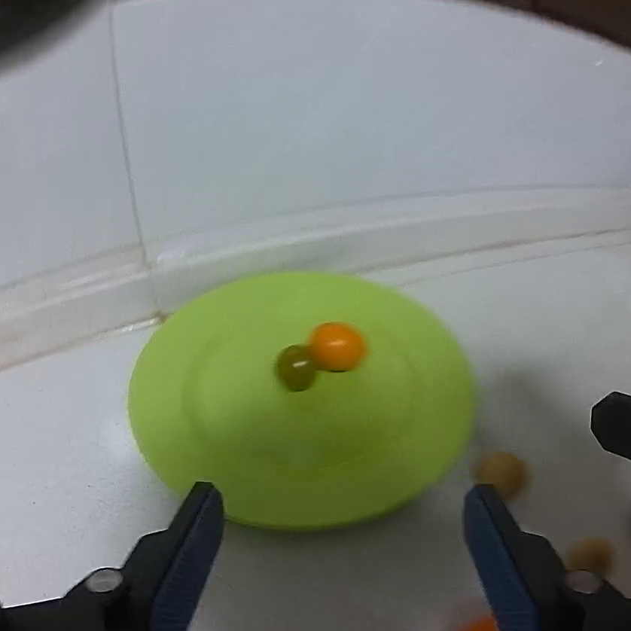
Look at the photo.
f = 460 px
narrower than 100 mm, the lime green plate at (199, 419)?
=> Nope.
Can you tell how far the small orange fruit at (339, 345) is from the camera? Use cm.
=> 29.3 cm.
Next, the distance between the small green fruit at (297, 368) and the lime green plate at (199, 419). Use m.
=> 0.068 m.
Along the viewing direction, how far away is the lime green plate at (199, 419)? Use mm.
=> 269 mm.
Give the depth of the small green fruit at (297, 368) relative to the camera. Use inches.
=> 11.2 in.
